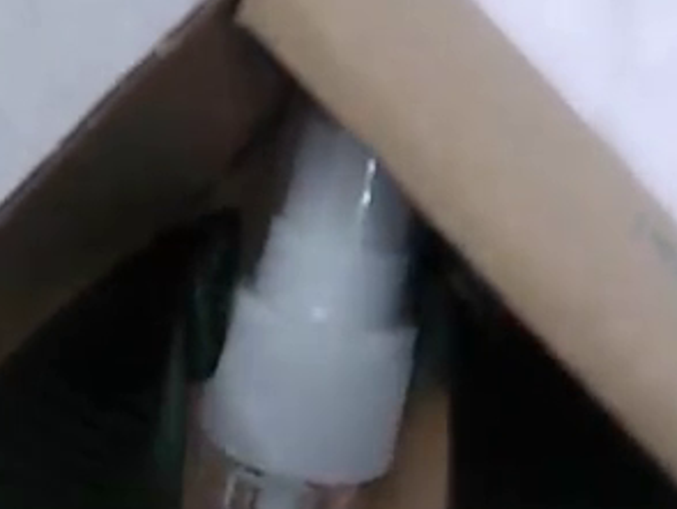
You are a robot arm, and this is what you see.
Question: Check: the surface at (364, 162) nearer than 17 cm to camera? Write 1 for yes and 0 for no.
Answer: 1

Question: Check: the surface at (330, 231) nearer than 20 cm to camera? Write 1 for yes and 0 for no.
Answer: 1

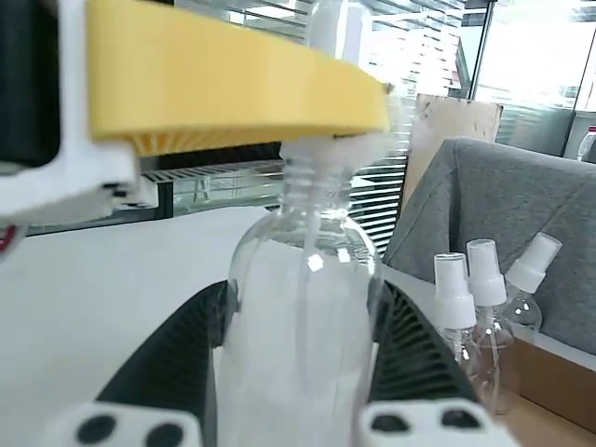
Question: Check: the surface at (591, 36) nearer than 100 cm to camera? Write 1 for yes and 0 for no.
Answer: 0

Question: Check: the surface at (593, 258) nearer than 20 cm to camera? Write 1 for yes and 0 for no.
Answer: 0

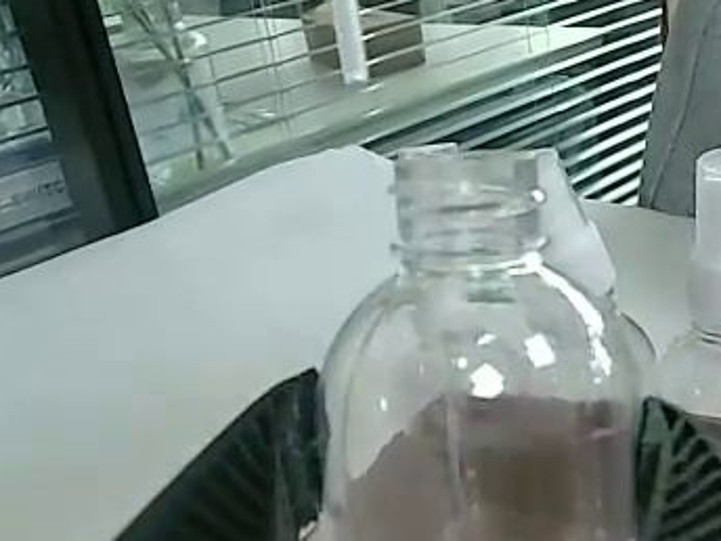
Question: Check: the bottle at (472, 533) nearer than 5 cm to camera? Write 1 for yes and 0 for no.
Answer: 0

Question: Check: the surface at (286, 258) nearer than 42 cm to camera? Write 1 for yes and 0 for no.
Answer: 0

